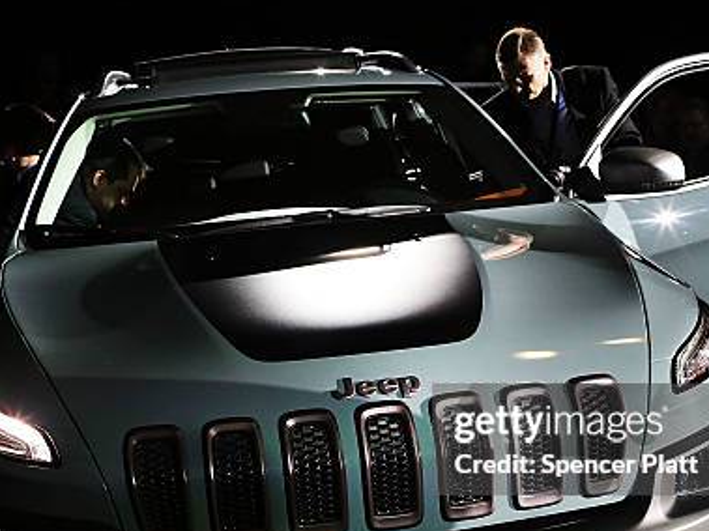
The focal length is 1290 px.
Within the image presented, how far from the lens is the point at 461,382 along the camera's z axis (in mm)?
2596

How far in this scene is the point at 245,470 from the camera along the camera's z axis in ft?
8.22

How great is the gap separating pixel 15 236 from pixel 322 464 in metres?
1.46

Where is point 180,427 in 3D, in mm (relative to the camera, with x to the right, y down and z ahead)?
(-343, 318, 2523)

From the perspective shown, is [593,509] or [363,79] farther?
[363,79]

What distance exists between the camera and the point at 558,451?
2600 millimetres

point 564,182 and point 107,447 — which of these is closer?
point 107,447

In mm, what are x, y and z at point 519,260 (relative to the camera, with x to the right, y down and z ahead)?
(391, -11, 3079)

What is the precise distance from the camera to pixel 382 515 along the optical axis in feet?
8.25

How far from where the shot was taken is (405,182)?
4071 millimetres

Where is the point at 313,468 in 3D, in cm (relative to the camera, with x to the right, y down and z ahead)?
(-8, 40, 251)

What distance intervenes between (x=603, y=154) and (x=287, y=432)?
2.15m

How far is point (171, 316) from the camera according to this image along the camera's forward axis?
2.84 metres

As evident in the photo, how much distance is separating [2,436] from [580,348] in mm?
1213

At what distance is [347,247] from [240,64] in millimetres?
1618

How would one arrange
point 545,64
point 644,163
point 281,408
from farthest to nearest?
point 545,64
point 644,163
point 281,408

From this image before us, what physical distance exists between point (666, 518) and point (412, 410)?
0.57 metres

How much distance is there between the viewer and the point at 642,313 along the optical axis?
9.35 ft

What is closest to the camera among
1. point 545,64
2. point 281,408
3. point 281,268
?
point 281,408

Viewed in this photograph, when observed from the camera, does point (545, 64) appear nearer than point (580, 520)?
No

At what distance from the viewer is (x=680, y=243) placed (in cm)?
453

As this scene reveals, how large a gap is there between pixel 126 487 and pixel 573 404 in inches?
35.9

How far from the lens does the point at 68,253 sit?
3357 mm
